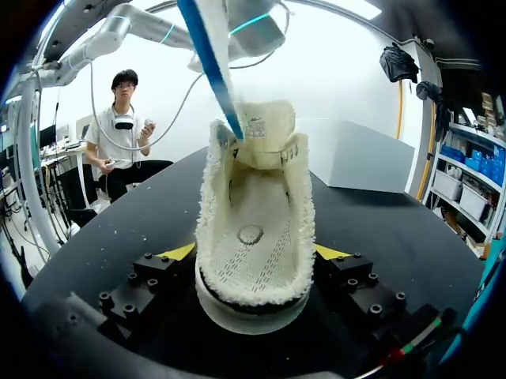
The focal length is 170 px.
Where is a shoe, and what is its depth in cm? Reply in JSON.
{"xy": [255, 227], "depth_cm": 15.2}
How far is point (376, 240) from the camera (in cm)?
15.7
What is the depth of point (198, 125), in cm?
130.7
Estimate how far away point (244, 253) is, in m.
0.120
